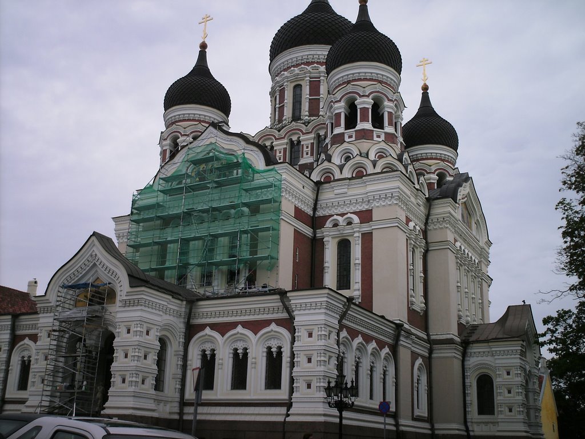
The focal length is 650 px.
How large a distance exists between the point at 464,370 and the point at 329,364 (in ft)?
30.6

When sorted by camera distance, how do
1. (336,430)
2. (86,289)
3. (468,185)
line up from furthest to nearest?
(468,185), (86,289), (336,430)

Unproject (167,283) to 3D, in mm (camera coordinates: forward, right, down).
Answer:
(19234, -3676, 1892)

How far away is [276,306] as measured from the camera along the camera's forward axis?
54.9ft

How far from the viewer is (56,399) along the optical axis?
693 inches

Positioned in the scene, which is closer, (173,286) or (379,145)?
(173,286)

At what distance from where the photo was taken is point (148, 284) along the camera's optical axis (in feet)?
56.2

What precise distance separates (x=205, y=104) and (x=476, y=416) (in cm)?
1718

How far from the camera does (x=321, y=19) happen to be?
29.8 meters

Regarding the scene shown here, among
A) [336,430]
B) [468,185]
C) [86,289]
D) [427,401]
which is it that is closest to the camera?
[336,430]

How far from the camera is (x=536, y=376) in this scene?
24.2 meters

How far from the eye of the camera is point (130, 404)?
52.1ft

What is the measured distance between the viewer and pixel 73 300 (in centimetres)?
1841

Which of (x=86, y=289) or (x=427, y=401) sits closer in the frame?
(x=86, y=289)

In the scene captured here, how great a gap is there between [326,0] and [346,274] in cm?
1572

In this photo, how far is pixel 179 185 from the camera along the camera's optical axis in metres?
22.5

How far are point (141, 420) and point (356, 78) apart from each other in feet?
50.1

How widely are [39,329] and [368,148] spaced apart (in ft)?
41.8

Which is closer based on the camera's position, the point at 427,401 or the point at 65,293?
the point at 65,293

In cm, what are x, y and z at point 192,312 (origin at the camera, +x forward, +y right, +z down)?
(1802, -275, 256)

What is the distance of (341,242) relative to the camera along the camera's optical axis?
72.9 ft

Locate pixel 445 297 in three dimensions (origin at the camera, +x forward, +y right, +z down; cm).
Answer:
(2317, 544, 277)

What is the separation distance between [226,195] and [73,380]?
7.27 m
